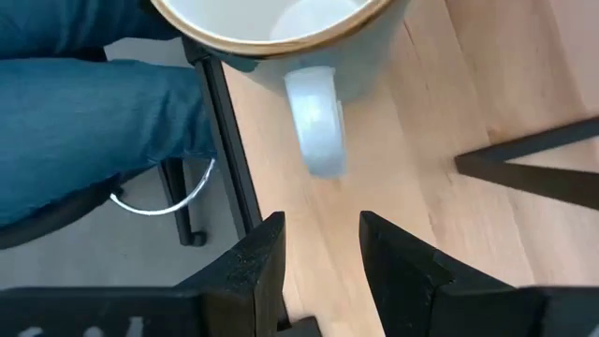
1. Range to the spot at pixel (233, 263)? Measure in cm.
6.7
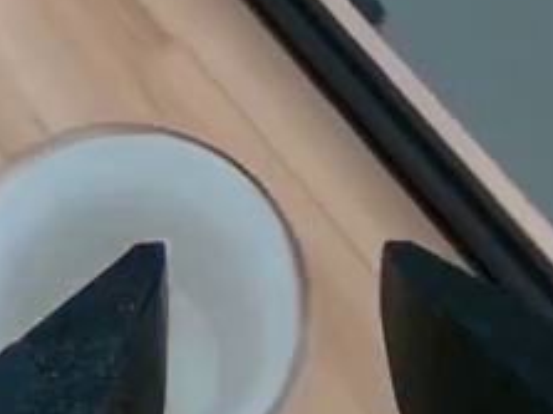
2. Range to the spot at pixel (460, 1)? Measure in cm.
138.8
